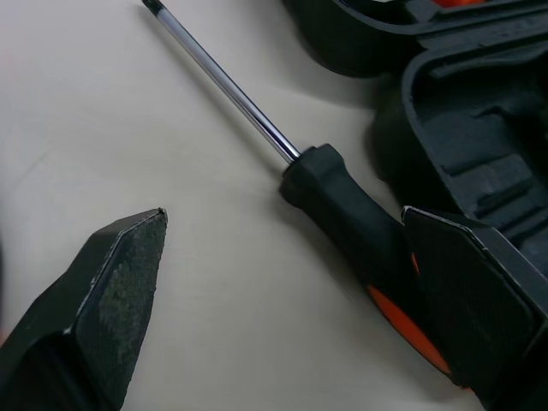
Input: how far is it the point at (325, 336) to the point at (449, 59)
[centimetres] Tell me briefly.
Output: Somewhere around 11.1 cm.
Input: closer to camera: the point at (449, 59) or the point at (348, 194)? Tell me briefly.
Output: Going with the point at (348, 194).
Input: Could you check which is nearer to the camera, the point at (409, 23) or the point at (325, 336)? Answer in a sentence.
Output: It's the point at (325, 336).
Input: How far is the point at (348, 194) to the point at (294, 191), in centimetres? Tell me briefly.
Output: Just about 1.8 cm.
